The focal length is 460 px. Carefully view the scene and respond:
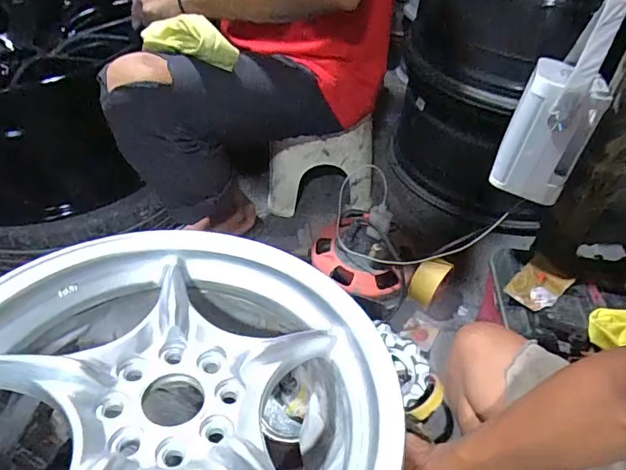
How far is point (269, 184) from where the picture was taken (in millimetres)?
1038

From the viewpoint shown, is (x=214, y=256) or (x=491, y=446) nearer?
(x=491, y=446)

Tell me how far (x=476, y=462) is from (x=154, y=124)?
1.801 ft

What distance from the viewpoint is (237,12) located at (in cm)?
65.4

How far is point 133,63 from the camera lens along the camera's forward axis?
573 mm

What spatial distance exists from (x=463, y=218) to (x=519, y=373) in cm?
59.5

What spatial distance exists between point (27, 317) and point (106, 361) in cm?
11.0

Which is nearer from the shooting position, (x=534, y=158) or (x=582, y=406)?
(x=582, y=406)

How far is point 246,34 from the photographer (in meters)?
0.755

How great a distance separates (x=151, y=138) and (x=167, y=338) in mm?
296

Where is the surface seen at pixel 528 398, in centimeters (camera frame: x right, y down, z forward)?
(20.4, 15.5, 42.0)

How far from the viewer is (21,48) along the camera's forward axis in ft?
2.827

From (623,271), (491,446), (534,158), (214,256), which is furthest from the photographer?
(623,271)

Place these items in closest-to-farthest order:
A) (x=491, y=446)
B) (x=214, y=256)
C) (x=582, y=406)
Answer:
(x=582, y=406) → (x=491, y=446) → (x=214, y=256)

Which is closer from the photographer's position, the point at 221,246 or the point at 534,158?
the point at 221,246

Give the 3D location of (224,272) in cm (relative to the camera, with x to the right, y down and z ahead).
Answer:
(-10.5, 4.5, 55.8)

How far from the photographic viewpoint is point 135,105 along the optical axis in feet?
1.927

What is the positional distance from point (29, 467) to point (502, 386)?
20.39 inches

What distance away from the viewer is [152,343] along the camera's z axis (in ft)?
1.506

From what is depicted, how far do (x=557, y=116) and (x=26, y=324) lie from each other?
25.80 inches

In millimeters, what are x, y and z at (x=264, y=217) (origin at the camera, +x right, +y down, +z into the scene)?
(-108, -39, 1041)

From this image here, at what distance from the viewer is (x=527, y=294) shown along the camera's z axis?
0.661m

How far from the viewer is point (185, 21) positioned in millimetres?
603
